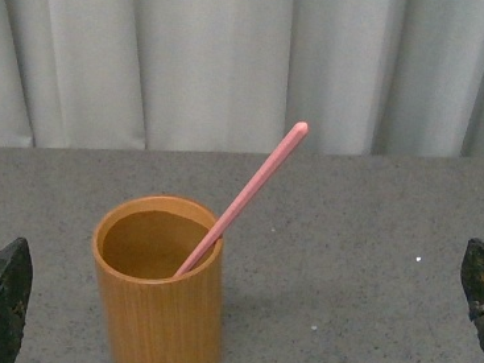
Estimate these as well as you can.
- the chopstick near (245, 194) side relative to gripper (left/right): right
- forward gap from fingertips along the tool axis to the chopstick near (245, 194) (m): 0.166
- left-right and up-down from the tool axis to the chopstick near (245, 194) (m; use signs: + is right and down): [0.022, 0.110]
